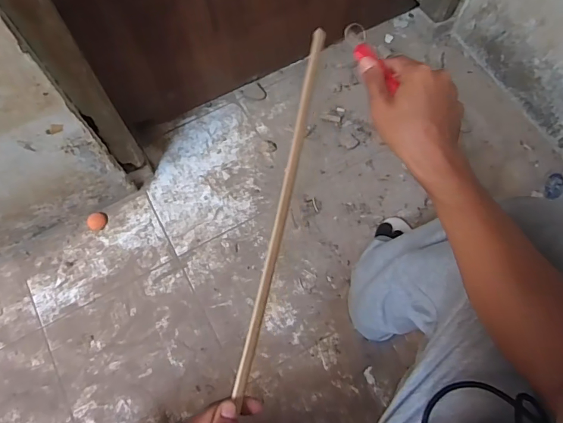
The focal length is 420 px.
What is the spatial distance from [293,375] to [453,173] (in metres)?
0.571

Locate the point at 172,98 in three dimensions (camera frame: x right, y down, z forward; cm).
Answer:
(-24.1, -25.0, 93.3)

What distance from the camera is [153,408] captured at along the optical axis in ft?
2.652

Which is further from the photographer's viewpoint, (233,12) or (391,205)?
(391,205)

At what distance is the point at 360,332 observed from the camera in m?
0.835

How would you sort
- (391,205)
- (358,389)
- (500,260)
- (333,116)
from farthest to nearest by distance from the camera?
(333,116), (391,205), (358,389), (500,260)

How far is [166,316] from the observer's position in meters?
0.867

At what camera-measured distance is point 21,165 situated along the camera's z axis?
0.715 metres

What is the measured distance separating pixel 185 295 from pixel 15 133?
0.430 meters

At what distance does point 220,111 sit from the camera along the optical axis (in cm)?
104.6

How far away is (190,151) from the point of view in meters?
1.002

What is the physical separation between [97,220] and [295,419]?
58.9cm

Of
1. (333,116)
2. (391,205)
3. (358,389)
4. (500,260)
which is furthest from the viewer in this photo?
(333,116)

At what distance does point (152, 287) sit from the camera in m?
0.887

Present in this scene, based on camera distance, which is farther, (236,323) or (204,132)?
(204,132)

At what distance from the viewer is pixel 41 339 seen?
0.849 m

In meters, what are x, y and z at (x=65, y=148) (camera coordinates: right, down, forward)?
(-0.377, -0.109, 0.736)

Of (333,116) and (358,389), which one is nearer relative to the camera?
(358,389)

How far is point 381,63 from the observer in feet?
1.478

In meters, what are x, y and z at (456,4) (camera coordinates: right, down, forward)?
(0.435, -0.514, 1.050)

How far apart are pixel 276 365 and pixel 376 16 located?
2.892 ft

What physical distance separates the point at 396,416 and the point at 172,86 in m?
0.760

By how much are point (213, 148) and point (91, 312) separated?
447 millimetres
